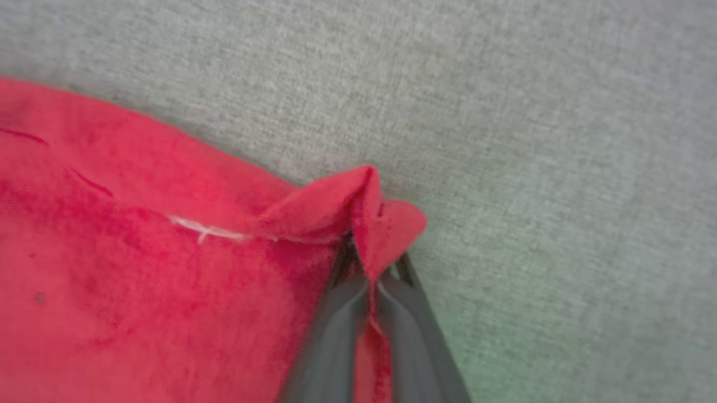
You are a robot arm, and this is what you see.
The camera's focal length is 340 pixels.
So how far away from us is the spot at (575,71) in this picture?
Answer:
The camera is 97 mm from the spot at (575,71).
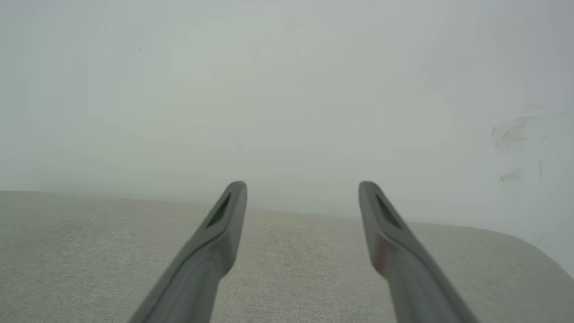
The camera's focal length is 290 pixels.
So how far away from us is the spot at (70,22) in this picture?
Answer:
The camera is 581 mm from the spot at (70,22).
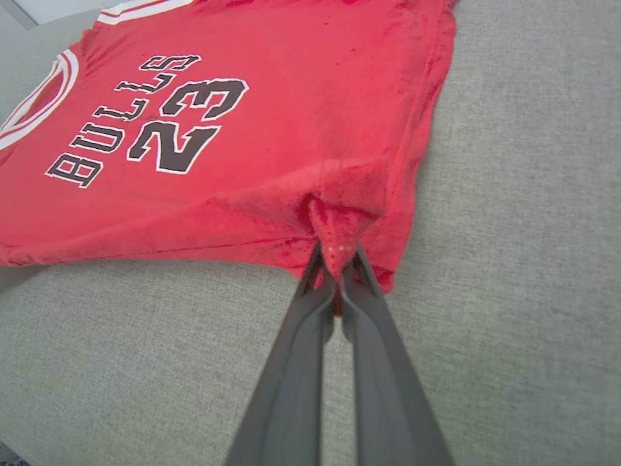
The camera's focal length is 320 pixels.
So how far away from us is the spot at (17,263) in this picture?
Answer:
The camera is 237 mm from the spot at (17,263).
